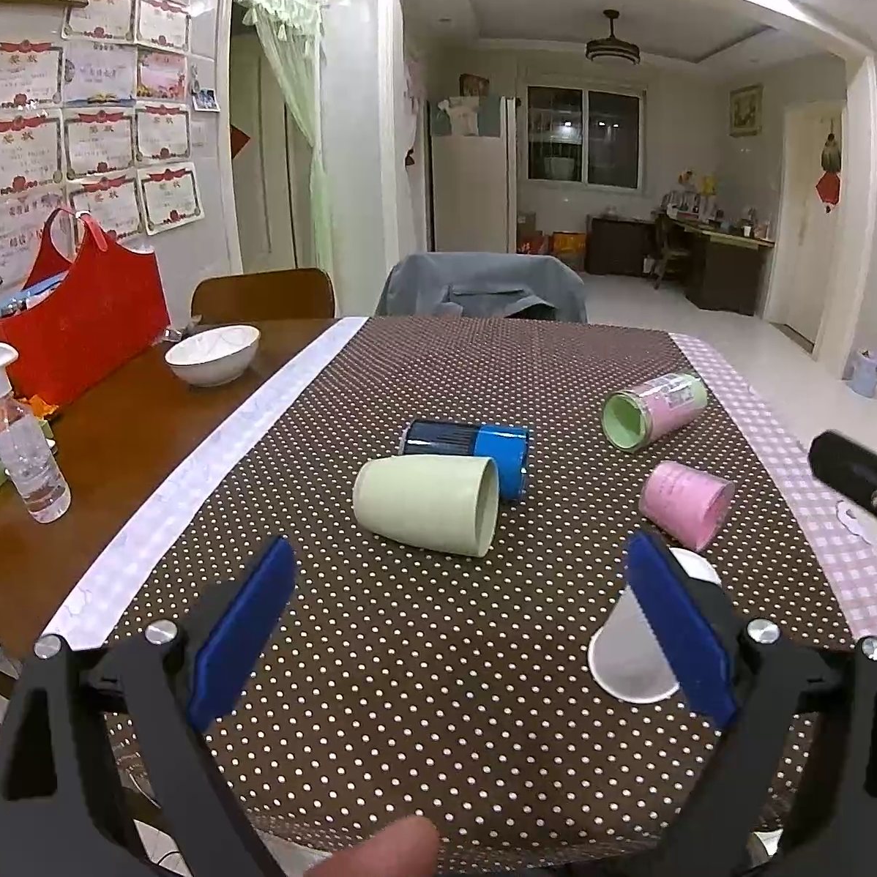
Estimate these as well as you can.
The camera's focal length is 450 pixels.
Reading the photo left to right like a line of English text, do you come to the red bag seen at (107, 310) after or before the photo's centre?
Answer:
before
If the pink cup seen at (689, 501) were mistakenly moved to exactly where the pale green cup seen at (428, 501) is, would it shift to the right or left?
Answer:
left
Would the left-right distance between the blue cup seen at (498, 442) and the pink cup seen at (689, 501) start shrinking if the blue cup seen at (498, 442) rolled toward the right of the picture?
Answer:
yes
